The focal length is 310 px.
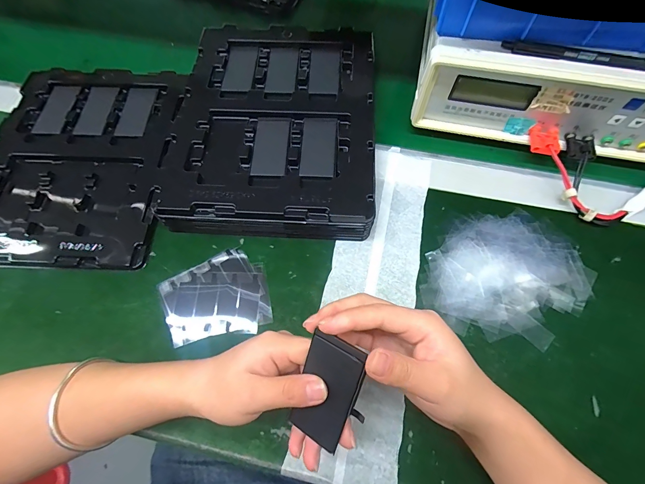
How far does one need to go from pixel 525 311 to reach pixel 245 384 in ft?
0.884

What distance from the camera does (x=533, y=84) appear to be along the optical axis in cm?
31.0

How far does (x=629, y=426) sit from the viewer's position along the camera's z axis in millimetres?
266

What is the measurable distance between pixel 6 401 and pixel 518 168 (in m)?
0.527

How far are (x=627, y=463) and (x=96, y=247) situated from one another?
52.5cm

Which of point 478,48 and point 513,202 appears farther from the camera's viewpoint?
point 513,202

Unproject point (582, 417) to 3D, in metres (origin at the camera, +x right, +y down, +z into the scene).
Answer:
(0.226, 0.152, 0.271)

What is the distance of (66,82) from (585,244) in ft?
2.194

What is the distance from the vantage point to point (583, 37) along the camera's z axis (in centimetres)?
28.7

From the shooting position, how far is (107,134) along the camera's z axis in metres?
0.392

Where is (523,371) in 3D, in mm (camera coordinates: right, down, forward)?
(184, 119, 287)

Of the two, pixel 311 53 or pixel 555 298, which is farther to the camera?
pixel 311 53

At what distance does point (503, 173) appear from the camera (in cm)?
36.8

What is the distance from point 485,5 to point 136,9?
616 millimetres

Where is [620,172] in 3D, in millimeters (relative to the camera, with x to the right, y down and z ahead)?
(354, -83, 371)

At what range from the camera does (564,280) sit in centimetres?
31.5

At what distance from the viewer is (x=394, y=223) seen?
0.346 metres

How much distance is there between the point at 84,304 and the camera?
312 millimetres

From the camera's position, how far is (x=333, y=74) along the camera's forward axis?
1.236 feet

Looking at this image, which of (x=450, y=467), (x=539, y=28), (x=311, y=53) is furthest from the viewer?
(x=311, y=53)

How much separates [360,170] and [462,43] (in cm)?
15.8

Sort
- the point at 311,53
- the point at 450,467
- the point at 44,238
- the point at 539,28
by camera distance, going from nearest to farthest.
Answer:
the point at 450,467
the point at 539,28
the point at 44,238
the point at 311,53
